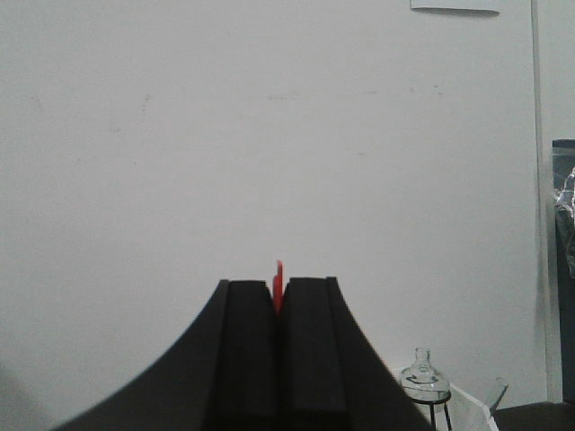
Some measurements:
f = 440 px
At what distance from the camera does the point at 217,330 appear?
3.5 in

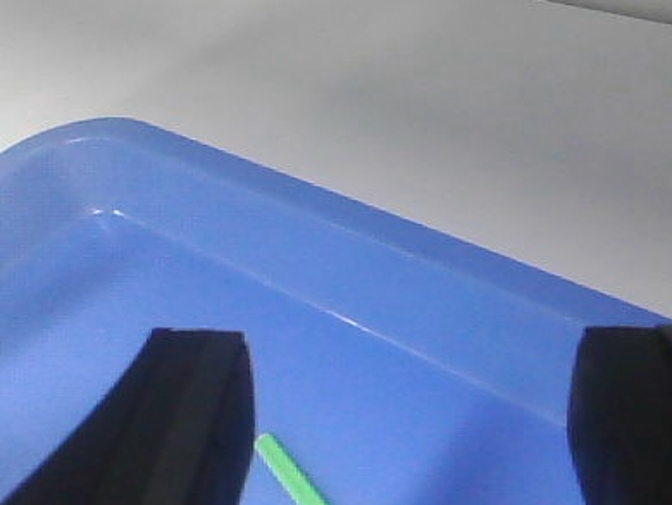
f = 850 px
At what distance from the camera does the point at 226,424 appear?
3.9 in

